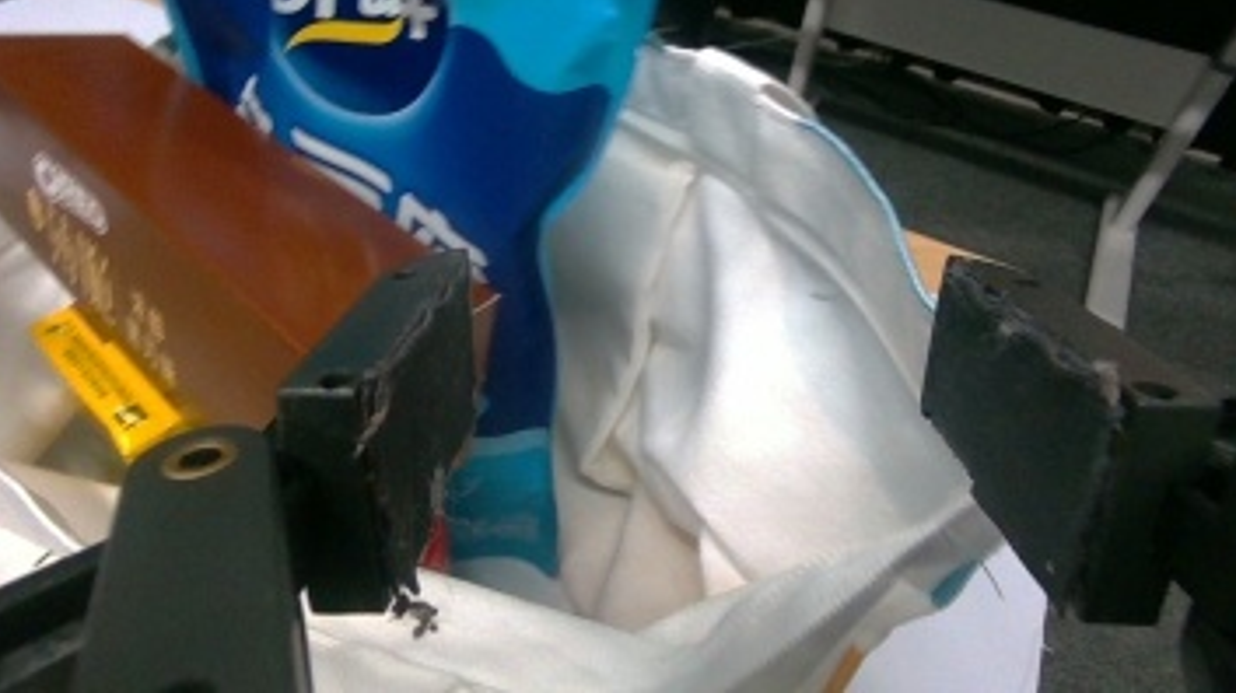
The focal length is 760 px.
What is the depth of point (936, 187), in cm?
169.2
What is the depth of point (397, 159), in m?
0.20
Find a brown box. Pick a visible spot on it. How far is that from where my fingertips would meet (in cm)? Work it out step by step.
Where the fingertips would meet: pixel (685, 316), depth ≈ 11.2 cm
Brown box: pixel (215, 250), depth ≈ 16.9 cm
Ahead = object depth − fingertip depth = 16.9 − 11.2 = 5.7 cm
Right of the fingertips ≈ -10.0 cm
Down from the fingertips ≈ -1.1 cm
Distance = √(ahead² + right² + down²) = √(5.7² + (-10.0)² + (-1.1)²) = 11.6 cm
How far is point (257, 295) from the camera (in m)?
0.16
